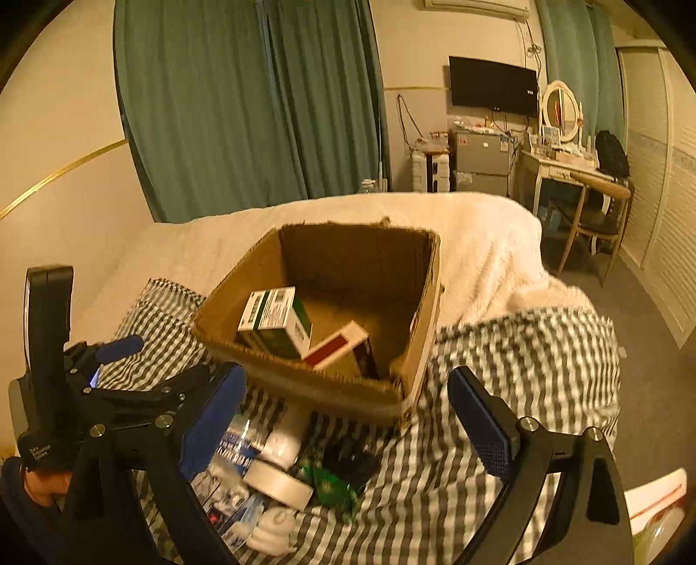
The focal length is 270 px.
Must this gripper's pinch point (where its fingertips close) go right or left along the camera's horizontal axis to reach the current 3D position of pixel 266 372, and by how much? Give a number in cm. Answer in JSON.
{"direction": "left", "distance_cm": 9.1}

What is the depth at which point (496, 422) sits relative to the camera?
7.2 centimetres

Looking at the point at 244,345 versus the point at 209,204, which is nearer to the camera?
the point at 244,345

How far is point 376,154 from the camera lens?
2037mm

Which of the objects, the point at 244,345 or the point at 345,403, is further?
the point at 244,345

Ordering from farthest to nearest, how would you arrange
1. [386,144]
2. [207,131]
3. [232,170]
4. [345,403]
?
[386,144], [232,170], [207,131], [345,403]

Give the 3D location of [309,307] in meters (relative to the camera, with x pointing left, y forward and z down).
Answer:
(0.069, 0.476, 0.026)

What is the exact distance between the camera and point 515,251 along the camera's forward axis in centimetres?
49.6

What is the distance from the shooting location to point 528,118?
146.3cm

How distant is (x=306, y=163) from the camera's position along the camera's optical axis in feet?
6.946

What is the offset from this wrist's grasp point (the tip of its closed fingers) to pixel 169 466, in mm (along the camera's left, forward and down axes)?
(50, -80, 11)

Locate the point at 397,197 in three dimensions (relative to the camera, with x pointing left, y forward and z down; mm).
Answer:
(-133, 681, -255)

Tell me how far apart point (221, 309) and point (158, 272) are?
1.427 feet

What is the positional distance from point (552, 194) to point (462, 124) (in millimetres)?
856

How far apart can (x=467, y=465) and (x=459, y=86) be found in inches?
90.60

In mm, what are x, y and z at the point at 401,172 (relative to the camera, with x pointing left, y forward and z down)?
(-463, 2127, -1043)

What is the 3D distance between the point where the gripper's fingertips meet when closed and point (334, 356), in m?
0.165

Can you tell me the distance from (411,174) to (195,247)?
1.977 meters

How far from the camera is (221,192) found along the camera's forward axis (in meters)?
1.472

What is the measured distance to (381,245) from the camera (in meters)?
0.393

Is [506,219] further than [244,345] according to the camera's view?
Yes

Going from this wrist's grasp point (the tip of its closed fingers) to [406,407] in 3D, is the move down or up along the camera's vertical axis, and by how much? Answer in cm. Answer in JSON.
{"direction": "down", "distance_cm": 7.8}

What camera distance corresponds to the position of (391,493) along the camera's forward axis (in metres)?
0.243

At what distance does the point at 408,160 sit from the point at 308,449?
226.8 cm

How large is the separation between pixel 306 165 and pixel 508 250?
204.3cm

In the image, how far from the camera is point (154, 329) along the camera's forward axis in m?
0.458

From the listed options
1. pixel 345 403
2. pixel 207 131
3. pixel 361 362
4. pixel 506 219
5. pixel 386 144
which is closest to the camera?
pixel 345 403
